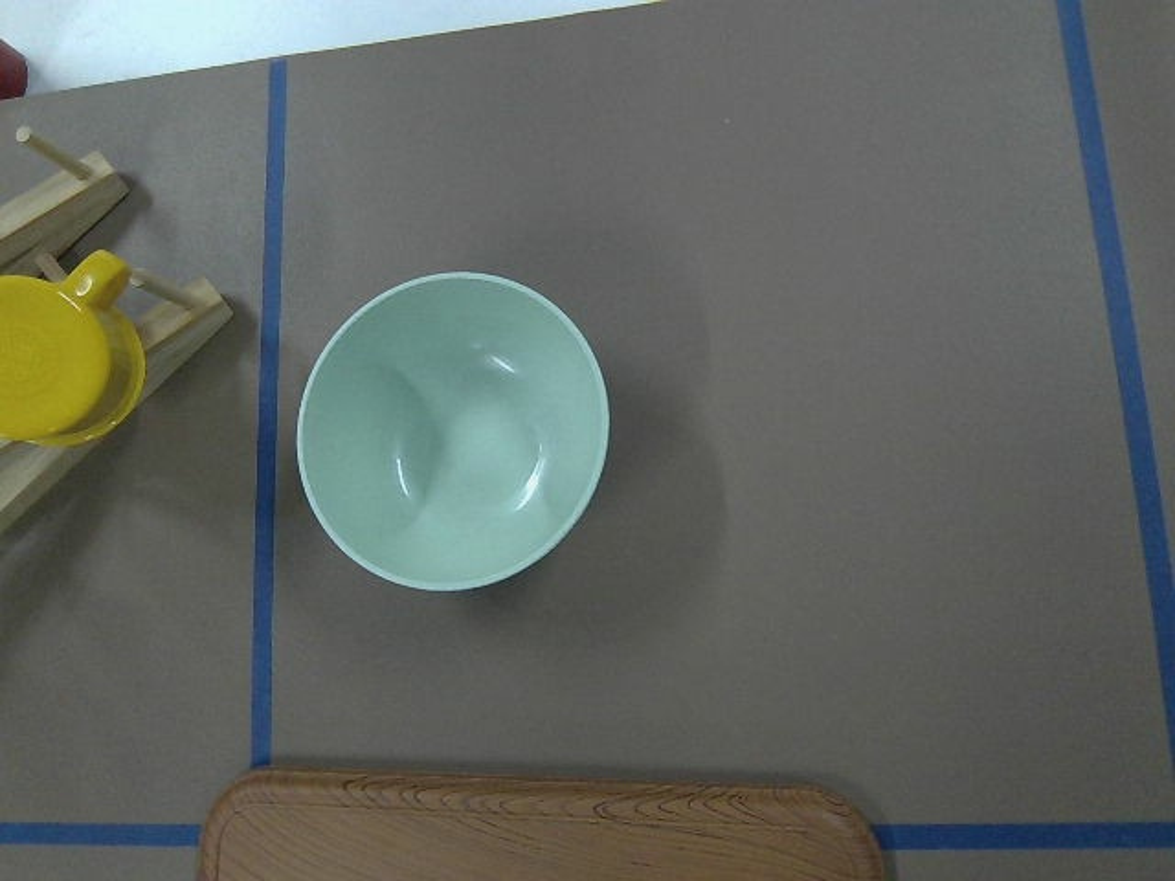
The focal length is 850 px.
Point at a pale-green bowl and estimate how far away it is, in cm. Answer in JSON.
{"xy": [454, 413], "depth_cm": 40.8}
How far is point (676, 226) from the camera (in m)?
0.414
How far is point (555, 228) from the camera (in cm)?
42.4
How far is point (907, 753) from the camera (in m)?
0.358
